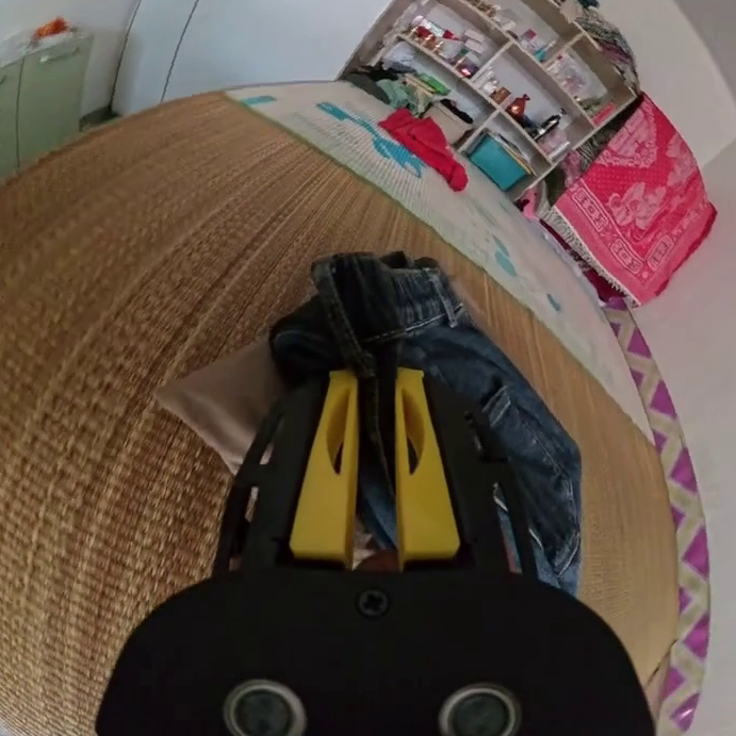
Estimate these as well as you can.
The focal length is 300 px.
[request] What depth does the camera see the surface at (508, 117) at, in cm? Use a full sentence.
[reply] The surface at (508, 117) sits 173.2 cm from the camera.
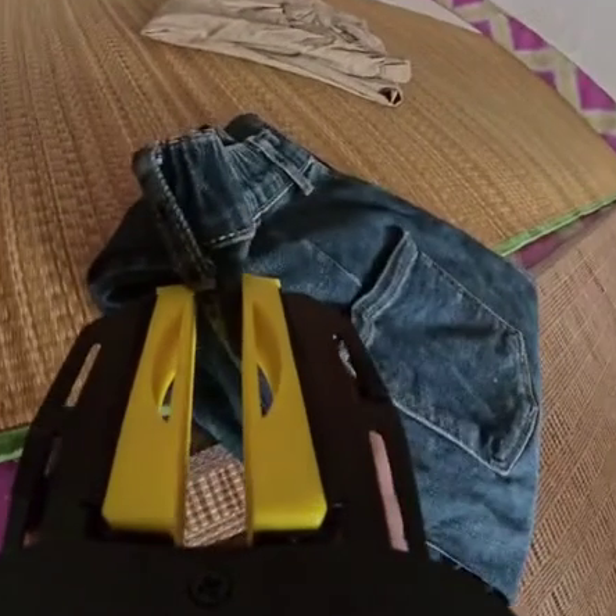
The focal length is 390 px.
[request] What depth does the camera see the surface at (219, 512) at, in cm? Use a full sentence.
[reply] The surface at (219, 512) sits 32.6 cm from the camera.
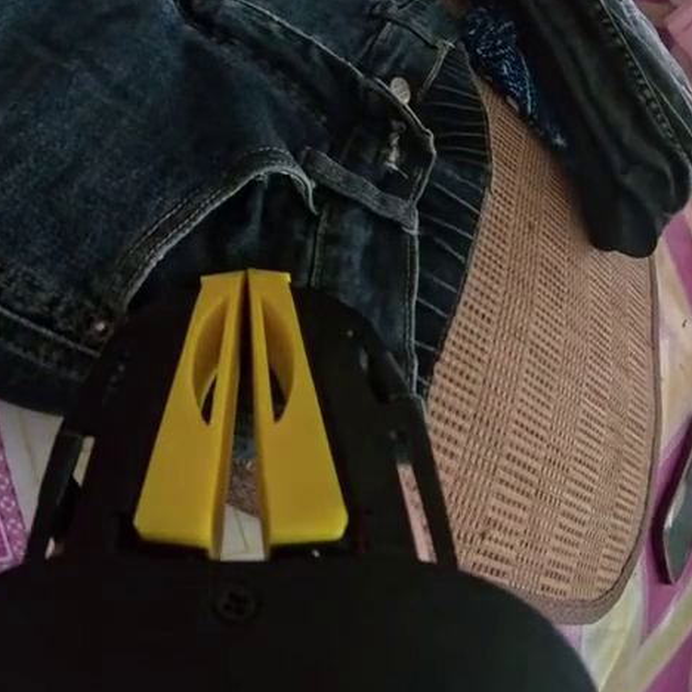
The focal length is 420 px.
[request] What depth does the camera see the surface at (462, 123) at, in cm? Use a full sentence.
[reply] The surface at (462, 123) sits 35.2 cm from the camera.
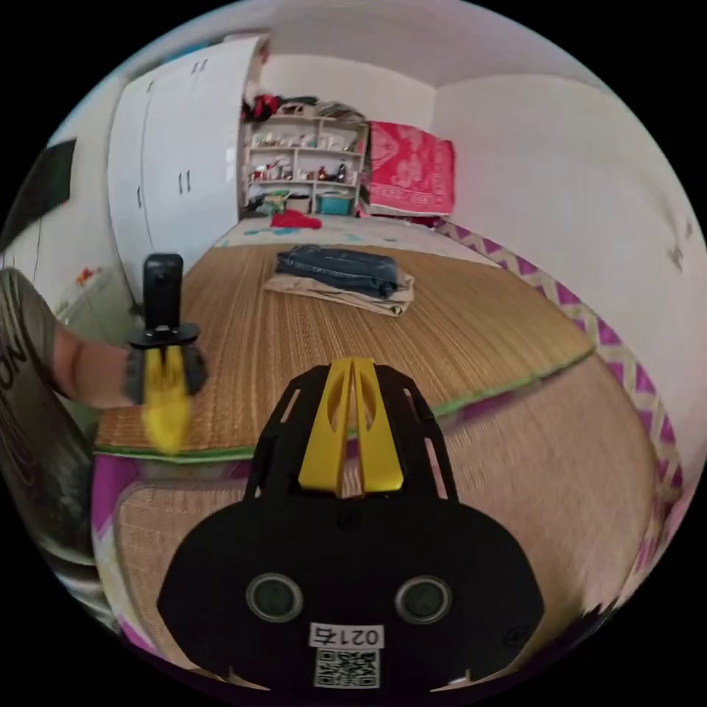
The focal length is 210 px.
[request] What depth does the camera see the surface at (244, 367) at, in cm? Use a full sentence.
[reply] The surface at (244, 367) sits 43.7 cm from the camera.
